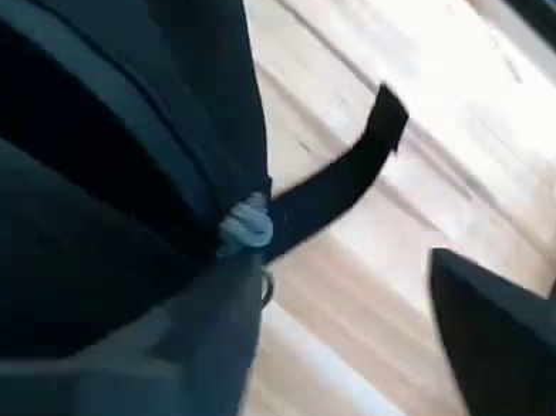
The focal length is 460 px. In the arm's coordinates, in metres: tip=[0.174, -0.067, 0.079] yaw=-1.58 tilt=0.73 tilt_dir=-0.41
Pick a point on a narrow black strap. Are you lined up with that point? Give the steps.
Narrow black strap: at (314, 203)
Spot straight below the gripper: (253, 299)
Gap right in the picture: about 0.028 m
Gap up in the picture: about 0.045 m
Picture right, in the arm's axes = (cos(yaw), sin(yaw)) = (cos(-1.58), sin(-1.58)) = (-0.009, -1.000)
Picture up, in the arm's axes = (-sin(yaw), cos(yaw)) = (1.000, -0.009)
Move = gap right * picture right + gap up * picture up = 0.028 * (-0.009, -1.000) + 0.045 * (1.000, -0.009) = (0.045, -0.028) m
Goal = tip + move = (0.174, -0.067) + (0.045, -0.028) = (0.219, -0.095) m
Distance to move = sqrt(0.045^2 + (-0.028)^2) = 0.053 m
Lined up (within 0.02 m)? 0.053 >= 0.02, so no
